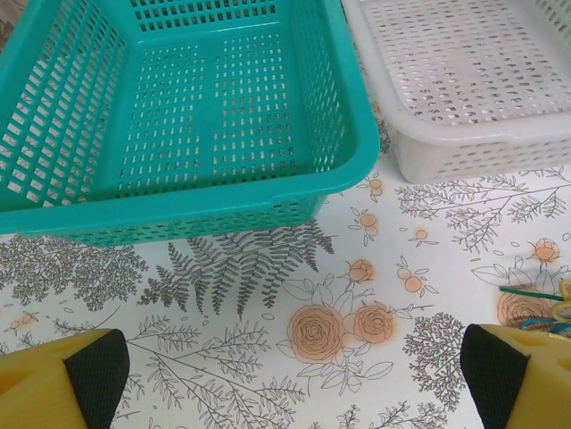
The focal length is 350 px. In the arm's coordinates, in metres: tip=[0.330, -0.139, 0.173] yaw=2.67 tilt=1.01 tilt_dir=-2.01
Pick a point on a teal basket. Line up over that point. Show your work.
Teal basket: pixel (177, 107)
Going straight down, the gripper lands at: (309, 395)
Offset right in the picture ≈ -0.127 m
Offset up in the picture ≈ 0.272 m
Picture right, in the arm's axes = (cos(yaw), sin(yaw)) = (cos(2.67), sin(2.67)) = (-0.891, 0.454)
Picture up, in the arm's axes = (-sin(yaw), cos(yaw)) = (-0.454, -0.891)
Move = offset right × picture right + offset up × picture up = -0.127 × (-0.891, 0.454) + 0.272 × (-0.454, -0.891) = (-0.010, -0.300) m
Goal = tip + move = (0.330, -0.139) + (-0.010, -0.300) = (0.320, -0.439) m
Distance to move = √((-0.010)² + (-0.300)²) = 0.300 m
Lined up before the move (within 0.02 m)? 0.300 ≥ 0.02, so no
